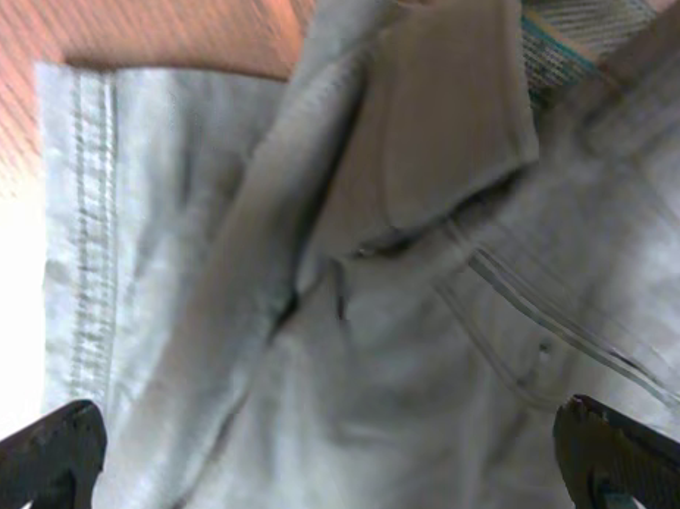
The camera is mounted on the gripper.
The distance between the camera and the surface at (204, 211) comes out to 16.3 centimeters.
By my estimate, the surface at (144, 153) is 15.6 centimeters from the camera.
Along the camera's viewing axis, the surface at (102, 363) is 16.2 centimeters out.
Along the camera's viewing axis, the surface at (152, 434) is 16.0 centimeters out.
